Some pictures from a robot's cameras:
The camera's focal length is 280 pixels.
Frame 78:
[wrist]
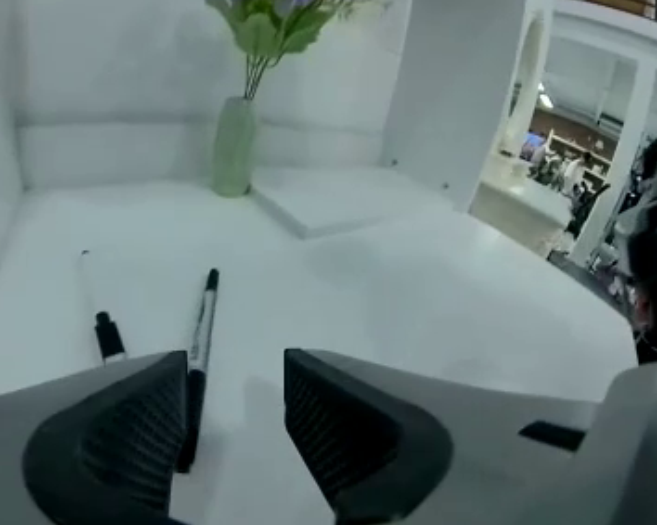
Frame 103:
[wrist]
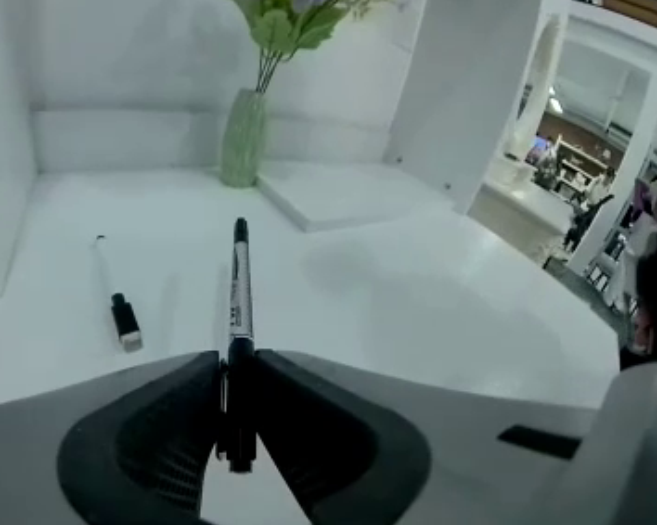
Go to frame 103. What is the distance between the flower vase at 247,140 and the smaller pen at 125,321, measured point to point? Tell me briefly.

roughly 10.3 in

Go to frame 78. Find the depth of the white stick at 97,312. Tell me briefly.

About 5.7 in.

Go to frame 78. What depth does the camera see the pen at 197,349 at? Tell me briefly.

I'd say 6.3 in.

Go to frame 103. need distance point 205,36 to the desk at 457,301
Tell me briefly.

Close to 18.3 in.

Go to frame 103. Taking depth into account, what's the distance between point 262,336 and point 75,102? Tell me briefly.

I get 14.4 in.

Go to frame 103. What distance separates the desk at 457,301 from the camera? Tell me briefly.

About 12.8 in from the camera.

